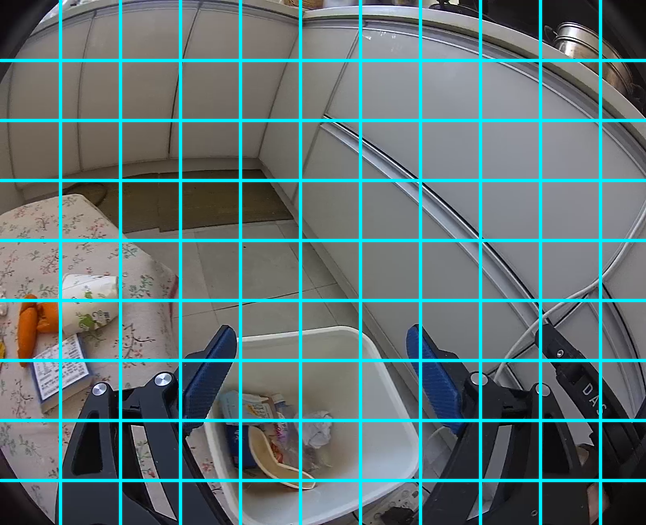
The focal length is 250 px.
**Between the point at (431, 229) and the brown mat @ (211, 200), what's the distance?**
0.751m

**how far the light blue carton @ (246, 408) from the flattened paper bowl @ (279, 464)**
0.104m

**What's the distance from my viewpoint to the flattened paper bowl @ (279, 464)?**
0.279m

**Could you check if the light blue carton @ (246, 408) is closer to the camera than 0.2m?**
No

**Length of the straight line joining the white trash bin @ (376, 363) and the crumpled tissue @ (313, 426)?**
0.194m

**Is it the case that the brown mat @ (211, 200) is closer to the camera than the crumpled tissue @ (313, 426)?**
No

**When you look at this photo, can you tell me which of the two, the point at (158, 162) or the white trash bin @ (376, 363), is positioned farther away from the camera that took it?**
The point at (158, 162)

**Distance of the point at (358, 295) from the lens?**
0.624m

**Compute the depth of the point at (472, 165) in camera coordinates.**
0.337m

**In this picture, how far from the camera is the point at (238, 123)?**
0.848m

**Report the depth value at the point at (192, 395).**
0.063m

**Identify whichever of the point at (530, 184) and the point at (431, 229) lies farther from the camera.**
The point at (431, 229)

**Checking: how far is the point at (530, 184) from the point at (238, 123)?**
0.982m

